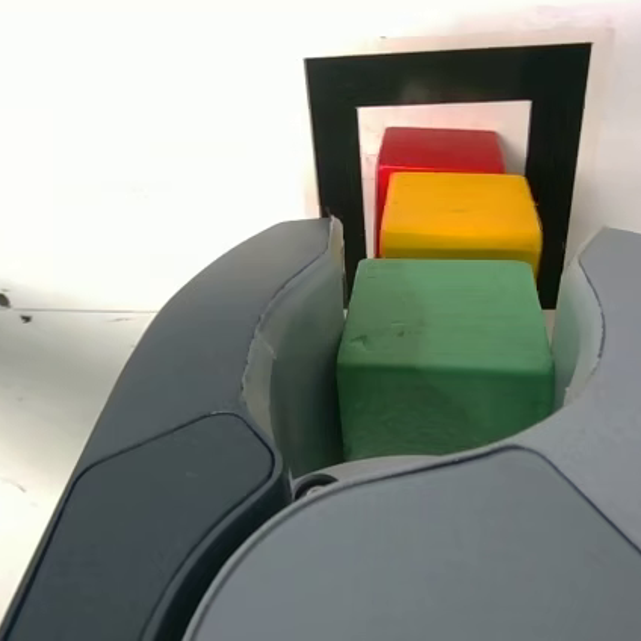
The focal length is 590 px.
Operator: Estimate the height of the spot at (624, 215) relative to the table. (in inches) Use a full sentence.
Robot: Relative to the table, the height of the spot at (624, 215) is 0.0 inches.
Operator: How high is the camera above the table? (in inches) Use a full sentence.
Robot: The camera is 8.5 inches above the table.
